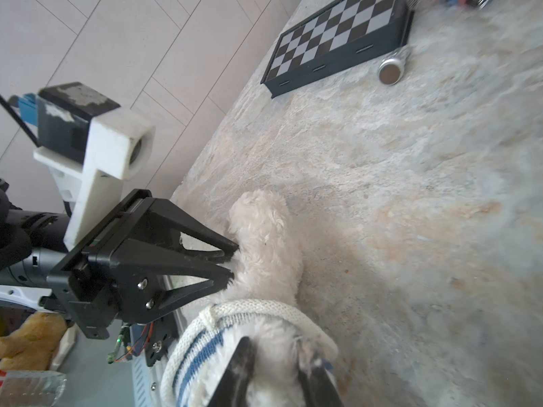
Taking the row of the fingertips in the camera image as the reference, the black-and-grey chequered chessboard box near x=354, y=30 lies above it.
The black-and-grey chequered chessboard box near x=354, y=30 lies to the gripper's right.
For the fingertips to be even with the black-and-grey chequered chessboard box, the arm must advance 34.3 centimeters.
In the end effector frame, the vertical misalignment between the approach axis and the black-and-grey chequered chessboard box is 16.6 centimeters up.
